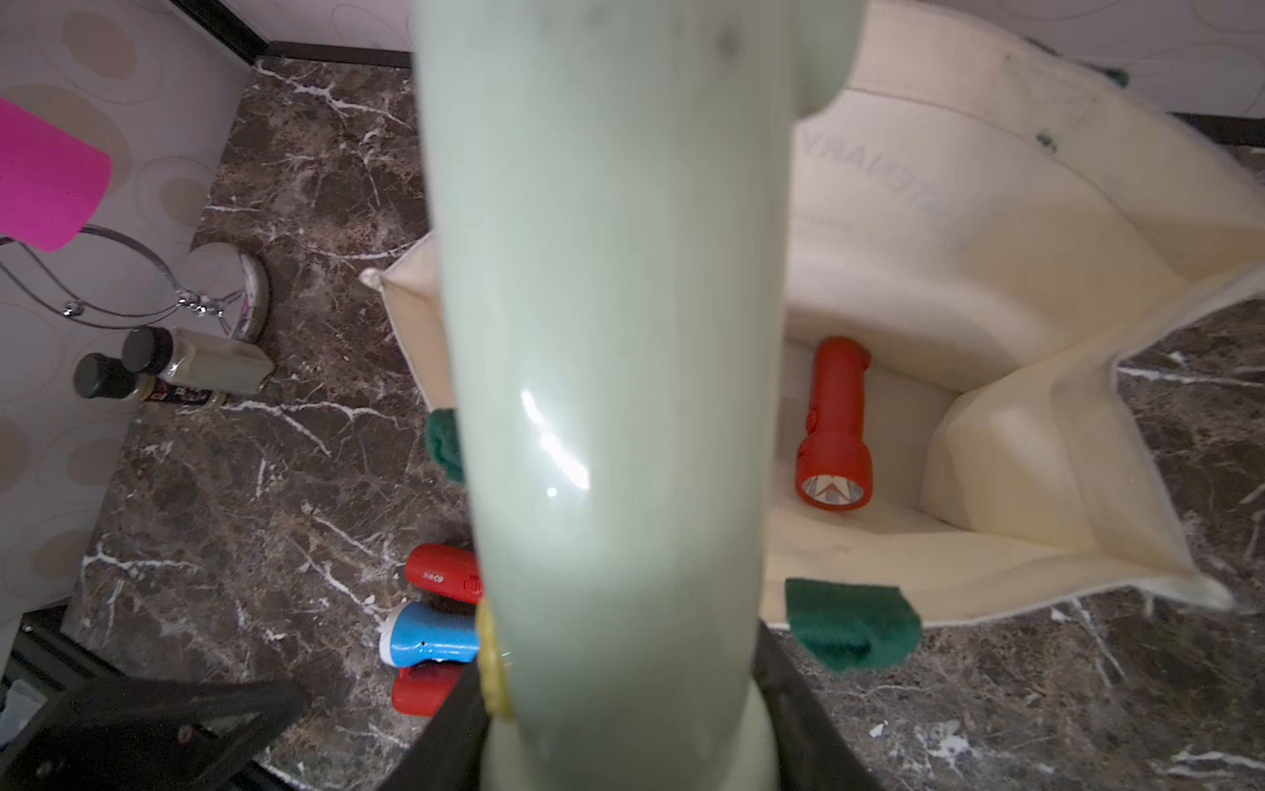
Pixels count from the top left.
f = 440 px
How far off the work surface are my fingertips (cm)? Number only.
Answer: 28.4
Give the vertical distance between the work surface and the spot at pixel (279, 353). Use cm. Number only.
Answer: 0.0
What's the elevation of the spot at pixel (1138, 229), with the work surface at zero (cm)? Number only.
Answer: 20.4
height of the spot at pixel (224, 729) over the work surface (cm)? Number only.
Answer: 22.4
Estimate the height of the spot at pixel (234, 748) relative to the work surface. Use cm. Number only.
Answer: 22.3
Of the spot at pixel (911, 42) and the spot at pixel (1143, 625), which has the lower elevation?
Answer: spot at pixel (1143, 625)
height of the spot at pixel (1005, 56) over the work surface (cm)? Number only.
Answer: 21.6
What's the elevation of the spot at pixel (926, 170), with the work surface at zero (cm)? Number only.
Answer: 16.3
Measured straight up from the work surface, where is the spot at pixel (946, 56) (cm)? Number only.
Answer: 20.9
